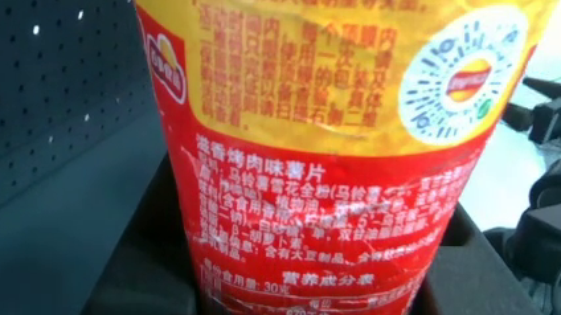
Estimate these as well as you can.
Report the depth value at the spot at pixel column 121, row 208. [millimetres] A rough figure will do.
about 431 mm
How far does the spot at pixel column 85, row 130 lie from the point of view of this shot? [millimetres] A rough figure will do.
about 462 mm
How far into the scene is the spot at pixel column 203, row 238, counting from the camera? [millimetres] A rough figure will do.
about 67 mm
